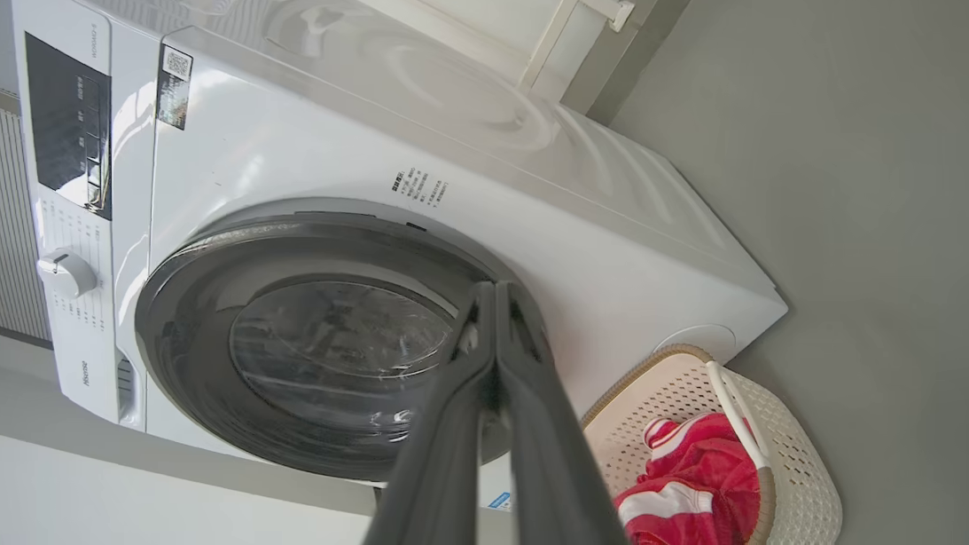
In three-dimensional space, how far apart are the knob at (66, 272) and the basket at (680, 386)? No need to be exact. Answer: 73 centimeters
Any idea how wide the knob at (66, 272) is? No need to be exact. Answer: 5 centimeters
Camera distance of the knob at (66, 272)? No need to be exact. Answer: 46 centimeters
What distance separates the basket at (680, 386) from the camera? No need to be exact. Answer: 55 centimeters
